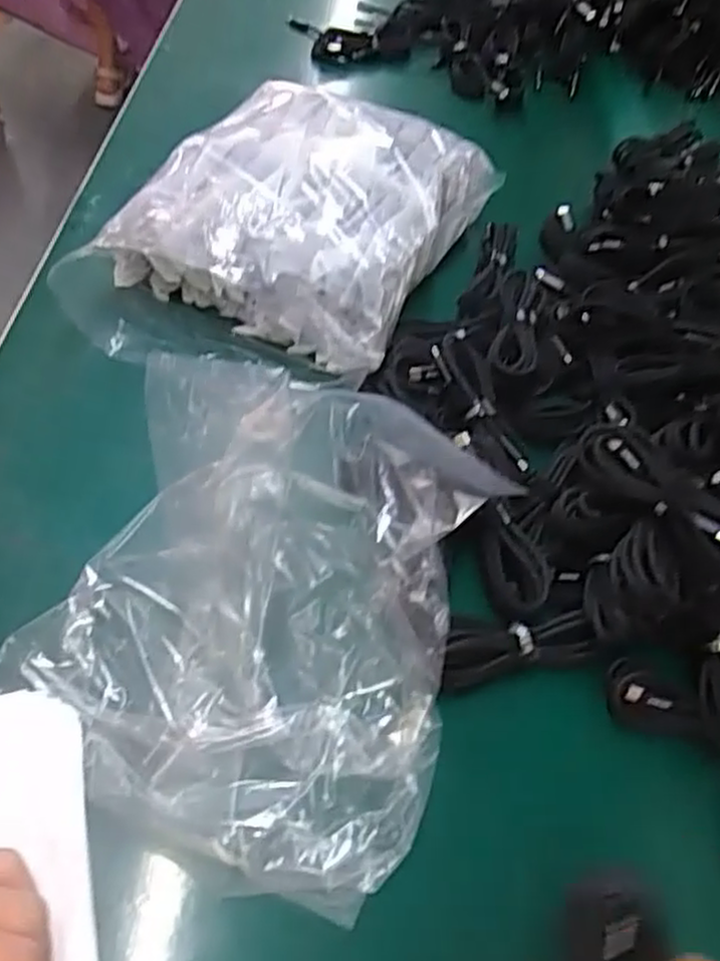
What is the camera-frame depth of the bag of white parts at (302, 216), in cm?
54.6
